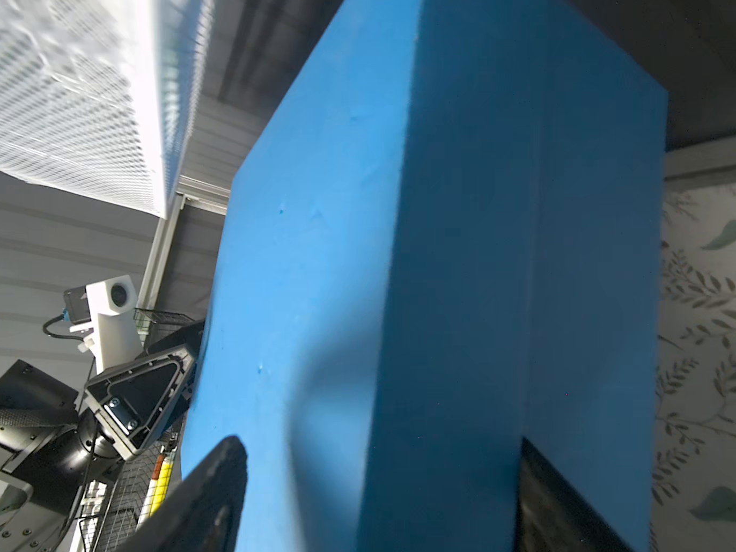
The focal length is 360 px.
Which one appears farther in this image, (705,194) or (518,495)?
(705,194)

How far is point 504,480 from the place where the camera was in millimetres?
89

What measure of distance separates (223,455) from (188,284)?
77.8 cm

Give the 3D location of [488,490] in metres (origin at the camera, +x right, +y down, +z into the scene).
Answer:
(0.028, 0.046, 0.087)

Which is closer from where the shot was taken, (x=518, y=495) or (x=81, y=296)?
(x=518, y=495)

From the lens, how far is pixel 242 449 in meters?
0.093

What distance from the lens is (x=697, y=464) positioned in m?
0.243

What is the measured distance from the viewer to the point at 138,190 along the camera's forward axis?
0.951 ft

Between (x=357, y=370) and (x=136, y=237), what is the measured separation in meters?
0.813

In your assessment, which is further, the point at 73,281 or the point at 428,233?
the point at 73,281

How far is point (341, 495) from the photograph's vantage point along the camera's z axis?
0.078 metres

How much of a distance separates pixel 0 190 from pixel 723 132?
99.4 centimetres

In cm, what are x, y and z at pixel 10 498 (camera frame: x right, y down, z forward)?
(-31.8, 18.4, 34.3)

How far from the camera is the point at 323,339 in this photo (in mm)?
99

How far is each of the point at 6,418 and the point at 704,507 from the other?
0.530 meters

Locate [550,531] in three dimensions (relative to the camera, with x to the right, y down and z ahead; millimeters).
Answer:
(39, 50, 78)

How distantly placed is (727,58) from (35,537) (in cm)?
63.4

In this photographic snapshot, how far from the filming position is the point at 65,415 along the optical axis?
345 millimetres

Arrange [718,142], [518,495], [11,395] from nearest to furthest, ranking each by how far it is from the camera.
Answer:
[518,495]
[718,142]
[11,395]

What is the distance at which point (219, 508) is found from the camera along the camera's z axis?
78 mm

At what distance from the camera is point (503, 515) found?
3.47 inches

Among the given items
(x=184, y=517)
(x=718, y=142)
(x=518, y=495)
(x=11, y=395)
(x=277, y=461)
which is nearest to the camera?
(x=184, y=517)

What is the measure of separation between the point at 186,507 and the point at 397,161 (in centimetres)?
7.4
